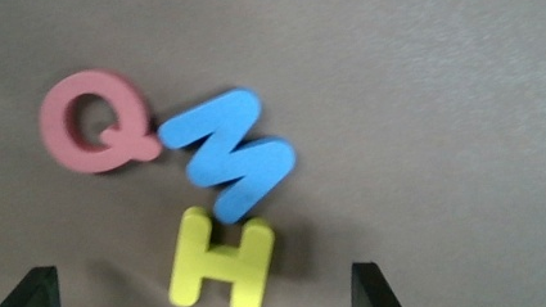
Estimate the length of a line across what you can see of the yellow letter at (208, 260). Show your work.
Physical size ≈ 3.0 cm
Opposite edges: (174, 254), (268, 271)
Size in the image = √((268 - 174)² + (271 - 254)²) = 96 px
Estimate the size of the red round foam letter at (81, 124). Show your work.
Physical size ≈ 3.4 cm
Opposite edges: (41, 135), (147, 108)
Size in the image = √((147 - 41)² + (135 - 108)²) = 109 px
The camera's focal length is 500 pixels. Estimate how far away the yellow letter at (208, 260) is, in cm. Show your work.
Depth = focal length × physical size / size in the image = 500 × 3.0 / 96 = 15.6 cm
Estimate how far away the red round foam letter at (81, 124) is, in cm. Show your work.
Depth = focal length × physical size / size in the image = 500 × 3.4 / 109 = 15.6 cm
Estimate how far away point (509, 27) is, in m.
0.156
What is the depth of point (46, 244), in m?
0.167
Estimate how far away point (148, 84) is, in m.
0.160
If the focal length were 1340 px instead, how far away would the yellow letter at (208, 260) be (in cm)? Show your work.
Depth = focal length × physical size / size in the image = 1340 × 3.0 / 96 = 41.9 cm
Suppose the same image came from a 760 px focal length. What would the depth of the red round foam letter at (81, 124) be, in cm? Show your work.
Depth = focal length × physical size / size in the image = 760 × 3.4 / 109 = 23.7 cm
